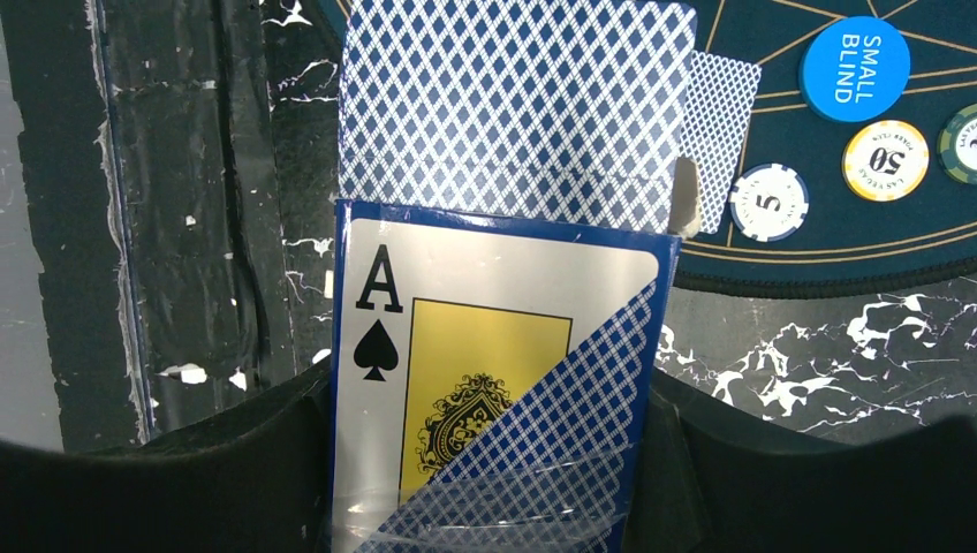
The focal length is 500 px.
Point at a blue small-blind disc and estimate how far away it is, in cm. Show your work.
Location: (856, 58)
Endpoints: (801, 69), (909, 69)
Size in pixels = 909 − 801 = 108 px
Real size ≈ 5.1 cm
Depth = focal length × real size / size in pixels = 500 × 5.1 / 108 = 23.6 cm
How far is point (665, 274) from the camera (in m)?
0.090
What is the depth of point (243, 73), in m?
0.277
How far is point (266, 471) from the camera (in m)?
0.075
